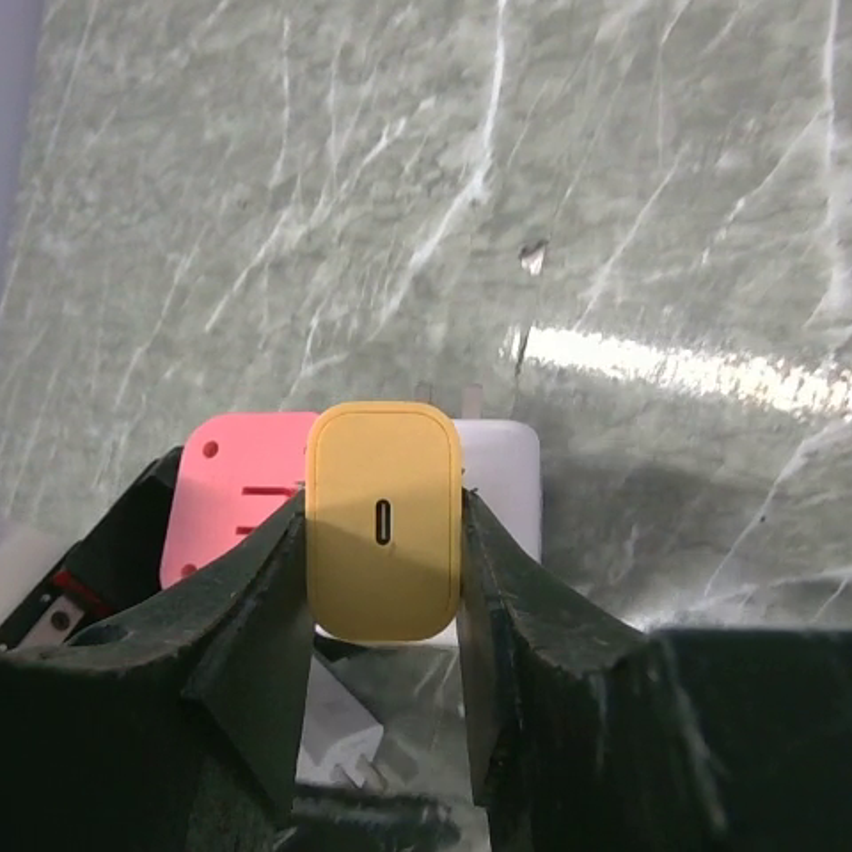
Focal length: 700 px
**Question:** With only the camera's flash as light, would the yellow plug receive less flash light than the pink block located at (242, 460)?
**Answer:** No.

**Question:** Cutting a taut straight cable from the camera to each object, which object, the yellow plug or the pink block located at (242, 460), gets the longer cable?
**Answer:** The pink block.

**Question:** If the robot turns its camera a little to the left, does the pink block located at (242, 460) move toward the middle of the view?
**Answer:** Yes.

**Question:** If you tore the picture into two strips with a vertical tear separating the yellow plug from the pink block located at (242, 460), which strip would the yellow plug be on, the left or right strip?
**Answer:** Right.

